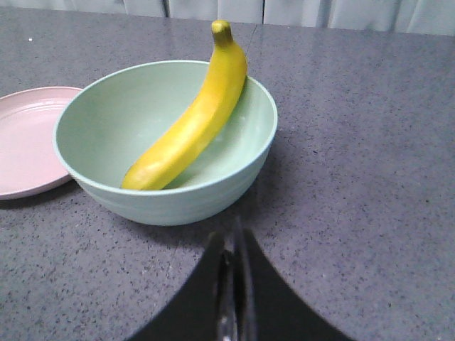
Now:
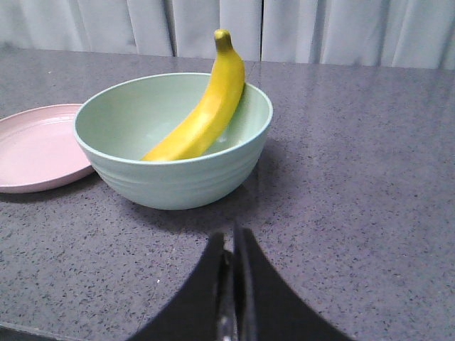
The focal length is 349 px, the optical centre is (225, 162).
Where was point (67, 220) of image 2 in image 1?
[57, 231]
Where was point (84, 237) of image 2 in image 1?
[76, 252]
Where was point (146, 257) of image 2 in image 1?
[142, 276]
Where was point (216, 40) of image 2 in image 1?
[214, 32]
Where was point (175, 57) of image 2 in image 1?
[168, 18]
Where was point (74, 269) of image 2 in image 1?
[66, 290]
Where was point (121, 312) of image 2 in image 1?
out of view
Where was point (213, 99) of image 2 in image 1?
[211, 96]
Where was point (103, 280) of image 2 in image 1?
[97, 303]
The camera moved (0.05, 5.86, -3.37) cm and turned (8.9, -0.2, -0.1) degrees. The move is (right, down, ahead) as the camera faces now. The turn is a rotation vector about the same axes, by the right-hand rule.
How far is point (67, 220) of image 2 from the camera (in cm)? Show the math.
Match in image 1: (57, 231)
Lens distortion: small
Without the rotation = (57, 231) rotated by (-8.9, 0.2, 0.1) degrees = (51, 289)
Disparity in y = 289 - 220 = 69 px
Pixels from centre = 289 - 162 = 127 px
Depth = (focal length * move down - pixels from centre * move ahead) / disparity = (349 * 5.86 - 127 * (-3.37)) / 69 = (2045.14 - (-427.99)) / 69 = 2473.13 / 69 = 35.8 cm
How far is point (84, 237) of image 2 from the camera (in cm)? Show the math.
Match in image 1: (76, 252)
Lens distortion: small
Without the rotation = (76, 252) rotated by (-8.9, 0.2, 0.1) degrees = (69, 312)
Disparity in y = 312 - 237 = 75 px
Pixels from centre = 312 - 162 = 150 px
Depth = (focal length * move down - pixels from centre * move ahead) / disparity = (349 * 5.86 - 150 * (-3.37)) / 75 = (2045.14 - (-505.5)) / 75 = 2550.64 / 75 = 34.0 cm
